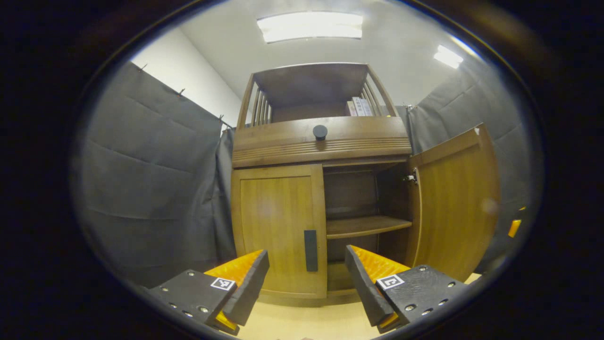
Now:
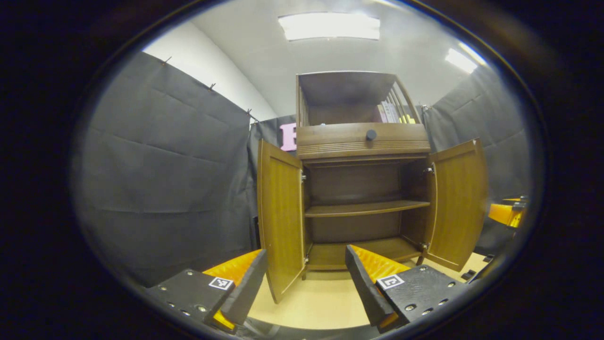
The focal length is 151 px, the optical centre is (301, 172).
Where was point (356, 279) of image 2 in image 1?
on the gripper
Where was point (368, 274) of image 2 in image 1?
on the gripper
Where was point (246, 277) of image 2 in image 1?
on the gripper
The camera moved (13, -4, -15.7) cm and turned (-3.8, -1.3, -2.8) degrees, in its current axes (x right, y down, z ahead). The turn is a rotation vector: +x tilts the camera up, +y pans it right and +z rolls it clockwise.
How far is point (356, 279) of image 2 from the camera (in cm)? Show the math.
Same point in image 1: it moves with the camera, so can't triangulate
Estimated depth ~ 9.2 cm
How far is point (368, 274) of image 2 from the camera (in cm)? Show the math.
Same point in image 1: it moves with the camera, so can't triangulate
Estimated depth ~ 8.7 cm
